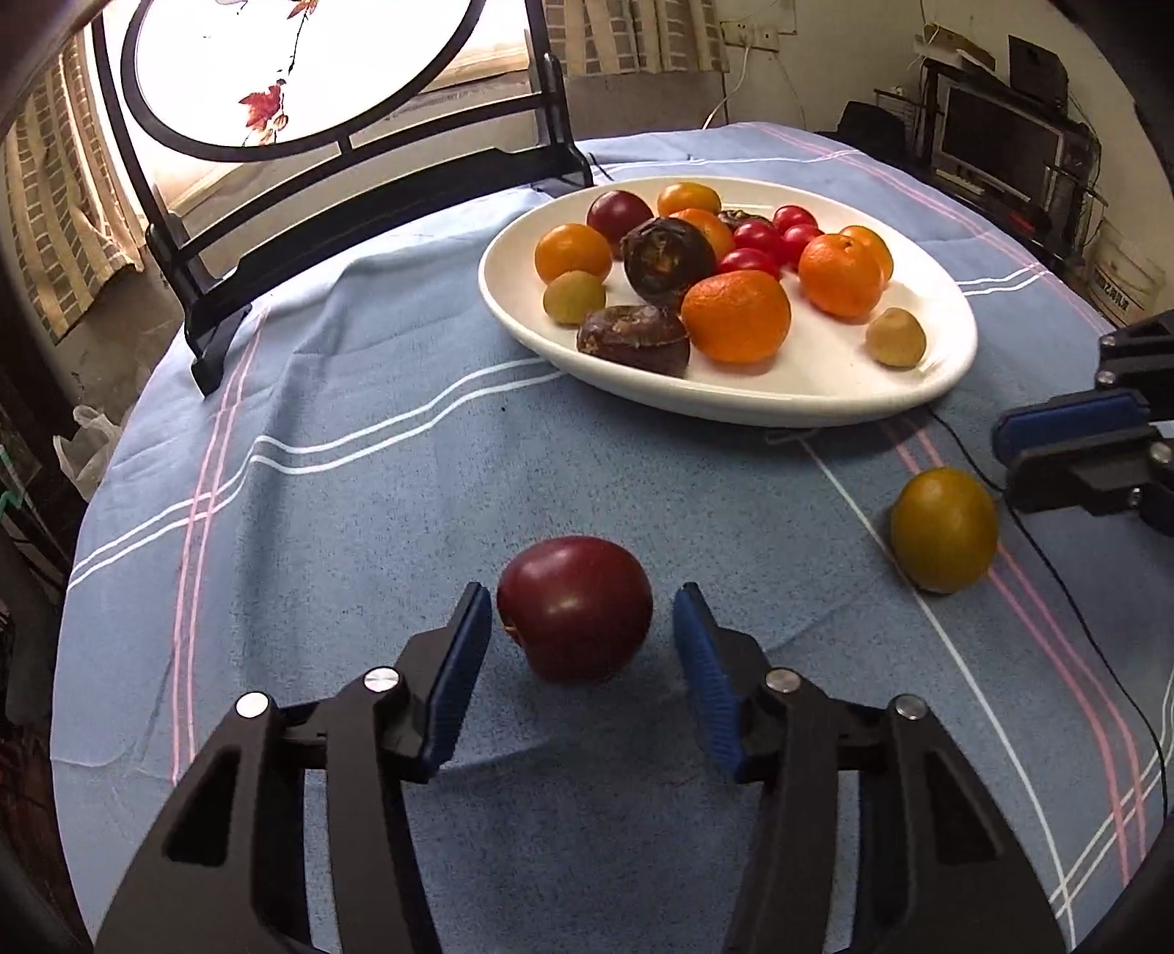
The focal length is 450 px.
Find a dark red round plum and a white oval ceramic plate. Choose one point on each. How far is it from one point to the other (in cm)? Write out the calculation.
Dark red round plum: pixel (577, 605), depth ≈ 9.6 cm
White oval ceramic plate: pixel (946, 330), depth ≈ 15.5 cm
Difference in the image plane ≈ 20.4 cm
Depth difference = 15.5 - 9.6 = 5.9 cm
Straight-line distance = √(difference in the image plane² + depth difference²) = √(20.4² + 5.9²) = 21.2 cm
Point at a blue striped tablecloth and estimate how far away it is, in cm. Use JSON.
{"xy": [352, 478], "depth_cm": 17.2}
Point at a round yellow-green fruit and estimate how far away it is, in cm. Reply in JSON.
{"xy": [942, 529], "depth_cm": 9.8}
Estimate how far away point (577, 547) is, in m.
0.107
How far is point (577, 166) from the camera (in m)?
0.297
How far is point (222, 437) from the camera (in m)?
0.207
